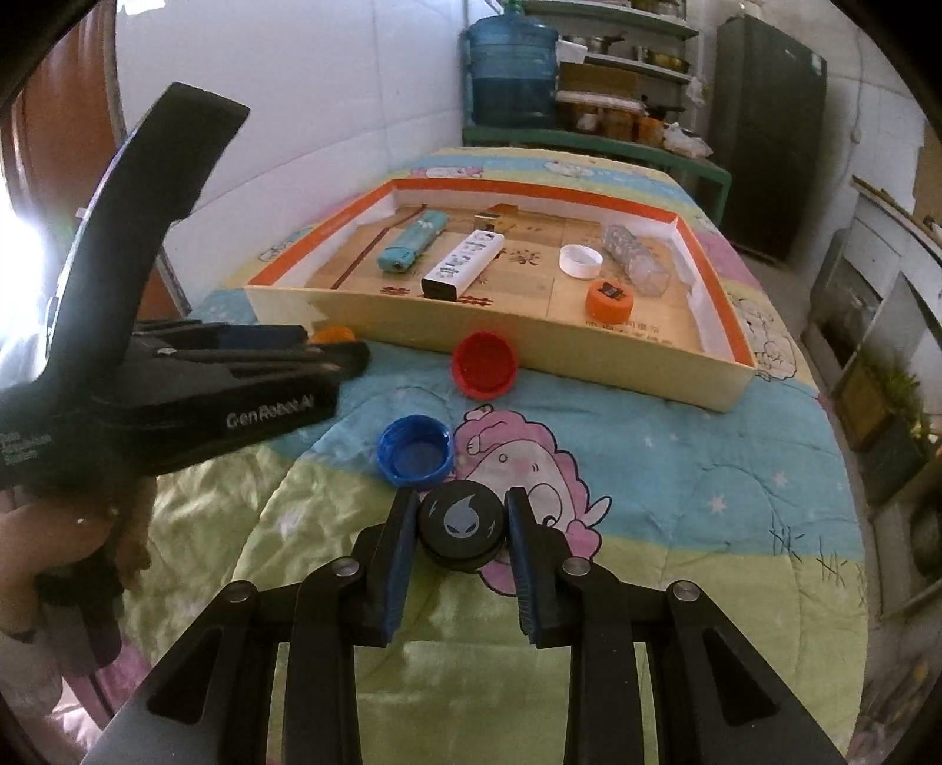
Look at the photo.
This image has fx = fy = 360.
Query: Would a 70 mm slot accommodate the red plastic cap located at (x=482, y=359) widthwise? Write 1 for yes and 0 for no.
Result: 1
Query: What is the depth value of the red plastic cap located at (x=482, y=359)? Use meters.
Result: The depth is 0.167 m.
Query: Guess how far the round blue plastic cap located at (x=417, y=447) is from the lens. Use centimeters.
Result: Close to 14.9 cm.
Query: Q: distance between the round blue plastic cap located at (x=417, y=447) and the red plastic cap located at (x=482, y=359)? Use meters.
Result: Roughly 0.051 m.
